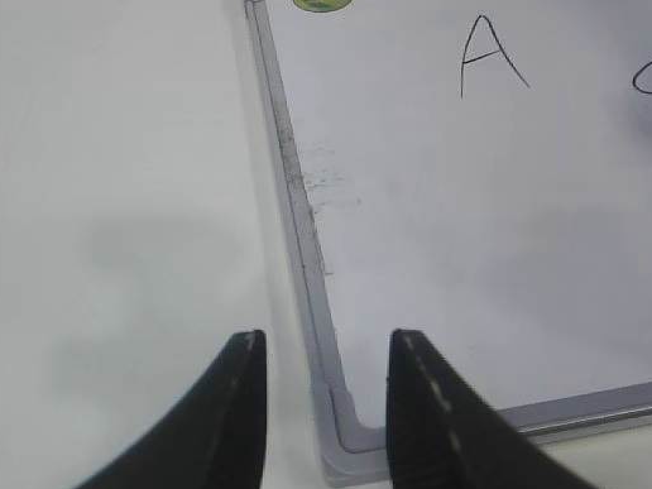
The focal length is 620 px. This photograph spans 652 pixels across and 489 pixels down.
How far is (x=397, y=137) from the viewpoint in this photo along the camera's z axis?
44.3 cm

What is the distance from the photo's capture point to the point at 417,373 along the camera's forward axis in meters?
0.099

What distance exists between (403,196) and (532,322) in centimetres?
11.4

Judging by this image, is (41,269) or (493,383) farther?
(41,269)

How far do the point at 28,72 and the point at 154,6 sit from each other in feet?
0.422

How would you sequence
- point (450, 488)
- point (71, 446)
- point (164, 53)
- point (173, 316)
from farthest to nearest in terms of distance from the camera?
point (164, 53) > point (173, 316) > point (71, 446) > point (450, 488)

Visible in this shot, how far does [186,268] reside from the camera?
38.9cm

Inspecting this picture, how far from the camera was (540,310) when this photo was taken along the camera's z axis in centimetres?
35.9

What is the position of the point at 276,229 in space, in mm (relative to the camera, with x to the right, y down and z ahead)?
(-33, -10, 406)

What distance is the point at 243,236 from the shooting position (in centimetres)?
40.3

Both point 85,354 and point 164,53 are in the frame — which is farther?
point 164,53

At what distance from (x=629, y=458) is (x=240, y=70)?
1.247 ft

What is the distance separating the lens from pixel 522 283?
37.0 centimetres

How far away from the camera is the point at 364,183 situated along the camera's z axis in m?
0.419

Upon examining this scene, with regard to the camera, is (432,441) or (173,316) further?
(173,316)

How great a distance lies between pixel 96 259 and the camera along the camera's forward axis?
39.5 cm

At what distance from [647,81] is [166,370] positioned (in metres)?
0.398

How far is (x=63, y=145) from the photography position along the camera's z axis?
45.7 cm

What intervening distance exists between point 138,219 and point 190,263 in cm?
5.4

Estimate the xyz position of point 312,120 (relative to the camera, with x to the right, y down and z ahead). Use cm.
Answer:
(-1.0, -9.2, 45.7)

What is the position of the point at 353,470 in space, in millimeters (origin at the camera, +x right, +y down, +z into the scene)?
(13, 109, 310)

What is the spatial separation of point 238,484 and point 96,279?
1.059ft

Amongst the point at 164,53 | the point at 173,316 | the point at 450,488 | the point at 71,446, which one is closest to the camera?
the point at 450,488
